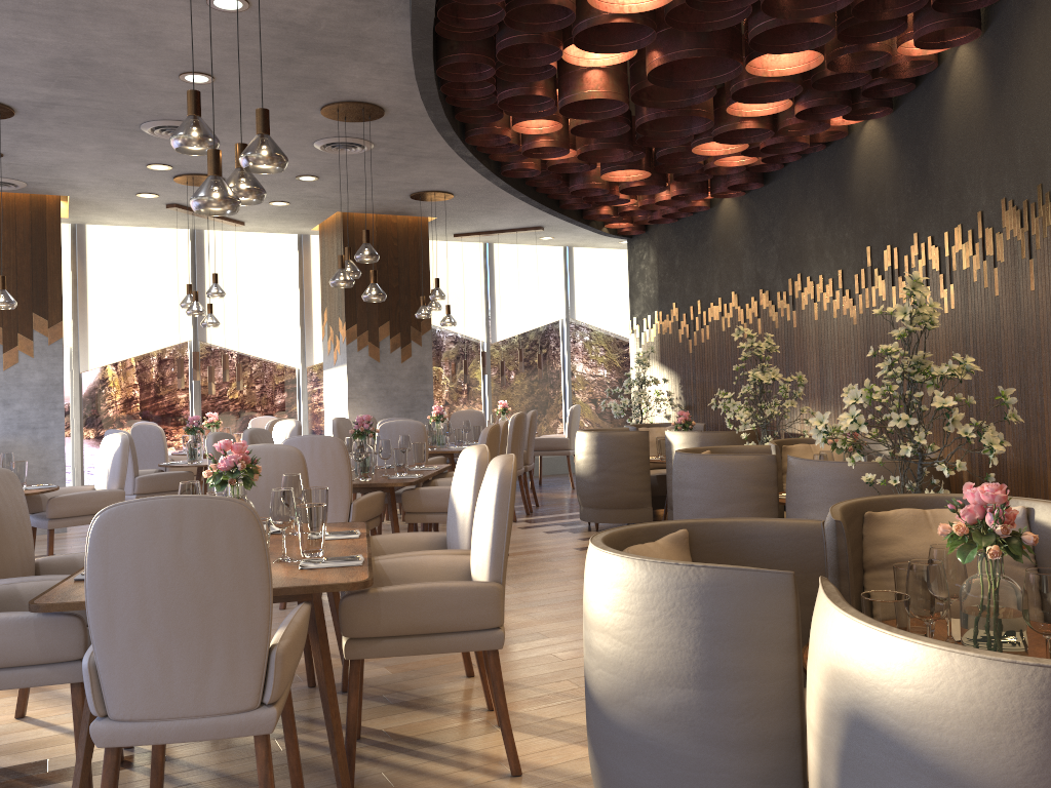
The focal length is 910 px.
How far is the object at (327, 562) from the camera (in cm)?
300.3
